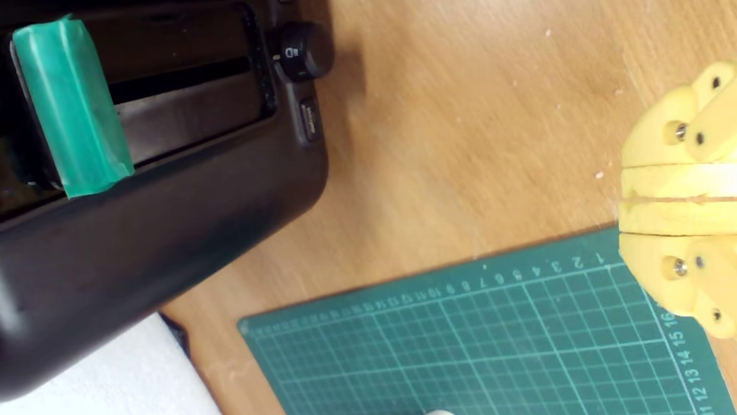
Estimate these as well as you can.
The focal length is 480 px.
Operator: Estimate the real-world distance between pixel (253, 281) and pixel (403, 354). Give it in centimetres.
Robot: 18.8cm.
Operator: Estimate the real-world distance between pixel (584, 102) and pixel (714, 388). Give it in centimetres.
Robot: 21.0cm.
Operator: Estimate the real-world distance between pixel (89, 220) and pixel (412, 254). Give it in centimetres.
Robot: 25.9cm.
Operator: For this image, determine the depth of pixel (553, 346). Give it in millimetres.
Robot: 370mm.
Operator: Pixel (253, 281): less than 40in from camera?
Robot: Yes.
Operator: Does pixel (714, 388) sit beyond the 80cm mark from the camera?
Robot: No.
